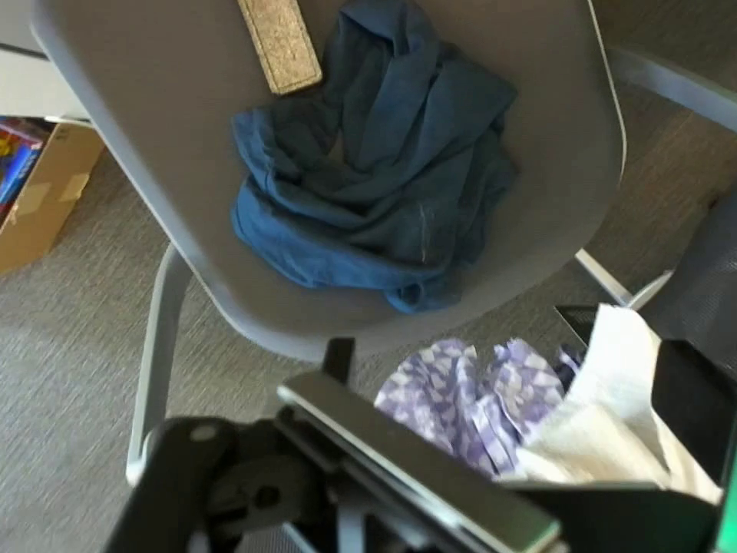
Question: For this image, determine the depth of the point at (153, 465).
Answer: 0.095 m

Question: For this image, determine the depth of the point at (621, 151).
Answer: 0.570 m

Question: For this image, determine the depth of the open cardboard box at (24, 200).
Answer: 1.191 m

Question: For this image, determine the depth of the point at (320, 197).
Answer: 0.560 m

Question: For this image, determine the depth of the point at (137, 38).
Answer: 0.529 m

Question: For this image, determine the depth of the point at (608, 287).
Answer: 1.314 m

